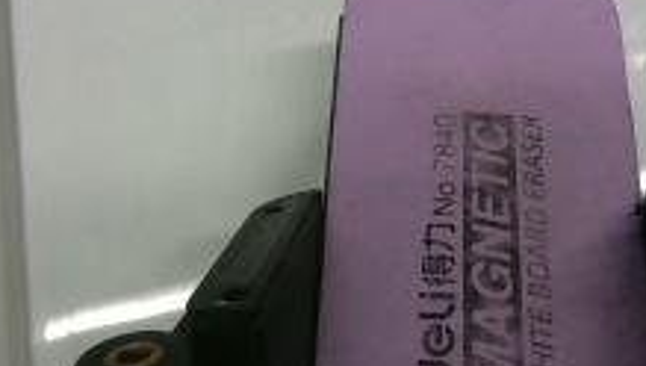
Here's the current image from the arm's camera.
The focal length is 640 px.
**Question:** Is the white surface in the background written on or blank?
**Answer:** Blank, as far as can be seen

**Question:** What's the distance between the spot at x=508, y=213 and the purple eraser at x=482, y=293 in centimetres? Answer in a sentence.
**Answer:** The Euclidean distance from the spot at x=508, y=213 to the purple eraser at x=482, y=293 measures 1.2 centimeters.

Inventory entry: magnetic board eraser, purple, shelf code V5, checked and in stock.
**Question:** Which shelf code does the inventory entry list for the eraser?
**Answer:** V5

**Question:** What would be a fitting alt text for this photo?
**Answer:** A purple magnetic eraser with dark printed lettering is seen close up in front of a glossy white surface, beside a black gripper part.

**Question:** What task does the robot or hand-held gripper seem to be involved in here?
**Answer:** Wiping a whiteboard

